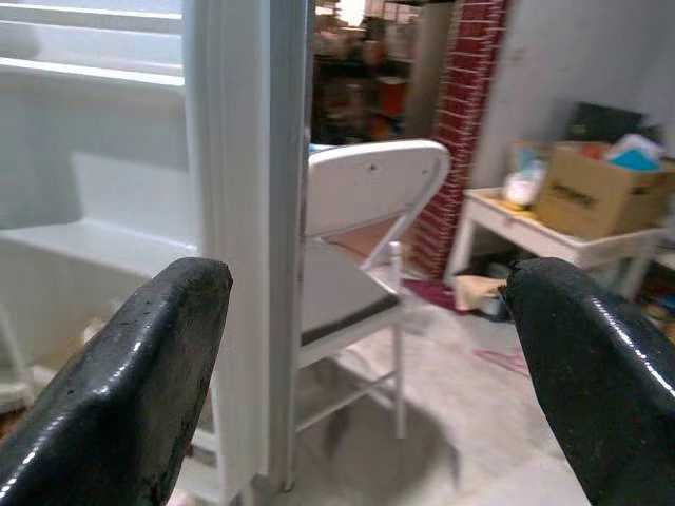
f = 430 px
the surface at (269, 446) or the surface at (196, 178) in front: surface at (196, 178)
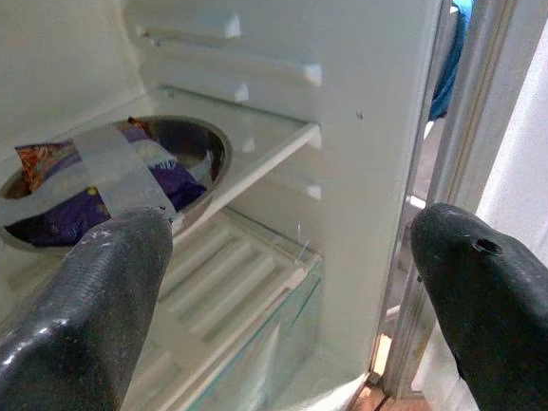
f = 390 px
the surface at (294, 80) or the surface at (517, 188) in front: surface at (517, 188)
